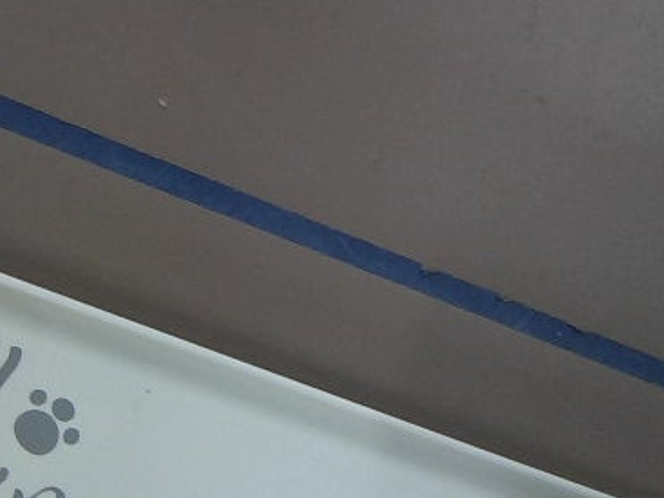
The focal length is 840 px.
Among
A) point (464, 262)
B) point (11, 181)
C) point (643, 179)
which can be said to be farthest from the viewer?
point (643, 179)

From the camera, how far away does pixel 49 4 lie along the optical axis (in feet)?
0.887

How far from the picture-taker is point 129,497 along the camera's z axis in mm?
262

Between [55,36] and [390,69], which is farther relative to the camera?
[390,69]

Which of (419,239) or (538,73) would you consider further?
(538,73)

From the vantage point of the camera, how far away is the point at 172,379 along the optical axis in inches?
10.60

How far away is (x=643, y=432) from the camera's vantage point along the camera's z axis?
32.2 centimetres

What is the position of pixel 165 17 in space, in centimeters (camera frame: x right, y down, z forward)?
(-5.7, -8.0, 28.2)

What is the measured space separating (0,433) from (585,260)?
0.701ft

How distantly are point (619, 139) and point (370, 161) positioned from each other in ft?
0.336

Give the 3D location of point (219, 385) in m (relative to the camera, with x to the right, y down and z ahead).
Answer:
(-0.037, 0.044, 0.273)

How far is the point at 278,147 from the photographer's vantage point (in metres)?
0.290

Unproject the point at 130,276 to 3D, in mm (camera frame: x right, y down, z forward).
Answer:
(-66, 9, 270)

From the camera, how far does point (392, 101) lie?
30.4cm

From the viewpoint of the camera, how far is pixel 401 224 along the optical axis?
30.1 cm

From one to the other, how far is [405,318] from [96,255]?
108 millimetres

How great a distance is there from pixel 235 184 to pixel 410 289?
72mm

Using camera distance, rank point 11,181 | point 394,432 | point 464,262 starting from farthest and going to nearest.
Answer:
point 464,262, point 394,432, point 11,181

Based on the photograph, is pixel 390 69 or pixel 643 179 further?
pixel 643 179

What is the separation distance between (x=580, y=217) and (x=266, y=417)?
140mm

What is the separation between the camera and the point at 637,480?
1.047ft

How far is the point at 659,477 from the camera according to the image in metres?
0.322

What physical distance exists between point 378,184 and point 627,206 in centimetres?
10.1
